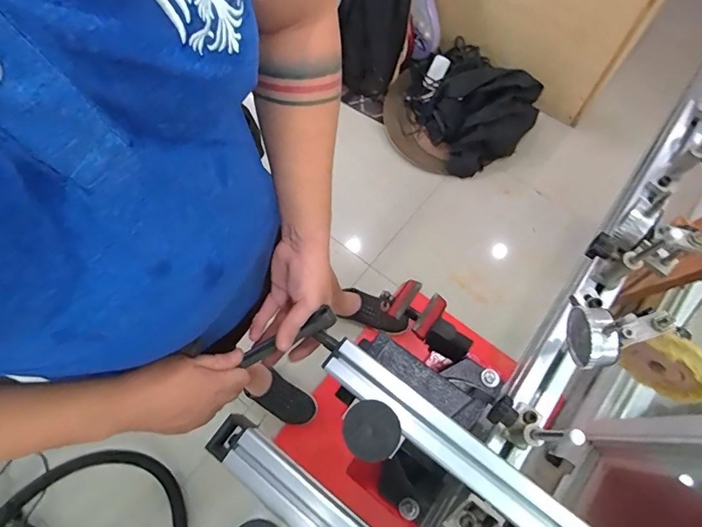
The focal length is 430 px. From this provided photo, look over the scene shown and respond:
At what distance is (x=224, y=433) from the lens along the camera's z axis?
422 millimetres

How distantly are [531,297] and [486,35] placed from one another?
93.6 centimetres

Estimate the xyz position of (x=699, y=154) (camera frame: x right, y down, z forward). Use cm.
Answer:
(38.8, -12.2, 47.6)

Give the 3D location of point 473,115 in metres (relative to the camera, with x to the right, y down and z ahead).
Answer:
(0.434, -0.526, 1.519)

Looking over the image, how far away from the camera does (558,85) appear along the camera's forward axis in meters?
1.486

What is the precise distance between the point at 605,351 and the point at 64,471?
4.252 feet

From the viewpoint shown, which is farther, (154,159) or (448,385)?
(448,385)

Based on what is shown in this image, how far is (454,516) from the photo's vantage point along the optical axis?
40.7cm

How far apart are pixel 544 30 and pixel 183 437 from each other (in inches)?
67.36

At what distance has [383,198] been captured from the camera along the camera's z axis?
1.578m

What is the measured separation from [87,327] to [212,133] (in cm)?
16.9

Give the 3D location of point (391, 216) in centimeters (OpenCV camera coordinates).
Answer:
(14.7, -17.0, 155.7)

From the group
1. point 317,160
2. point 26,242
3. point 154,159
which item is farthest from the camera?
point 317,160

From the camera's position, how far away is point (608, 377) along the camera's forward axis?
3.778ft

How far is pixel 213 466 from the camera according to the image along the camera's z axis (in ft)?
4.309

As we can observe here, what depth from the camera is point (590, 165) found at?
5.107ft

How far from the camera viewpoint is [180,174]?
0.282 meters

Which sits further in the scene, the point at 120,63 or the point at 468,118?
the point at 468,118

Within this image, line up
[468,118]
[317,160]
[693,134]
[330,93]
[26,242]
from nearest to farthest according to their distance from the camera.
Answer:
[26,242] < [330,93] < [317,160] < [693,134] < [468,118]

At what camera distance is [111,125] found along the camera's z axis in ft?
0.697

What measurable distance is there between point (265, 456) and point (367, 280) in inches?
41.17

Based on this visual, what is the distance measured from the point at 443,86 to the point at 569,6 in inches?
17.27
